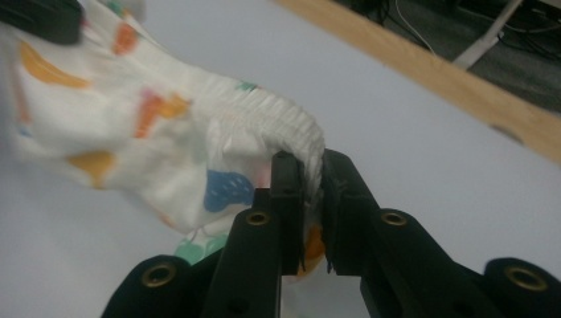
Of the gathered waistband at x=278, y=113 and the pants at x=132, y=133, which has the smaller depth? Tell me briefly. The gathered waistband, it seems.
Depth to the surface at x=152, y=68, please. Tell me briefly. That's 143mm.
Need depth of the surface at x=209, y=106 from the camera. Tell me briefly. Close to 122mm.
